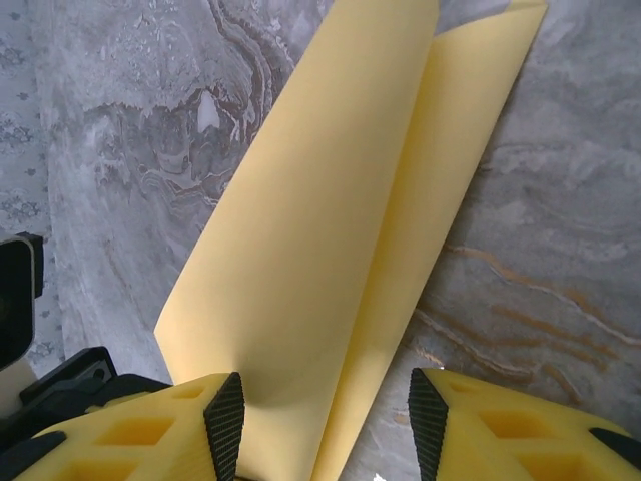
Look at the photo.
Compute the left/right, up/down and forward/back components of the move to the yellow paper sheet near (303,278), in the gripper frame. Left 0.005 metres; up 0.024 metres; forward 0.011 metres
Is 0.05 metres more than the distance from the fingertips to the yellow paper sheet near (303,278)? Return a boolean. True
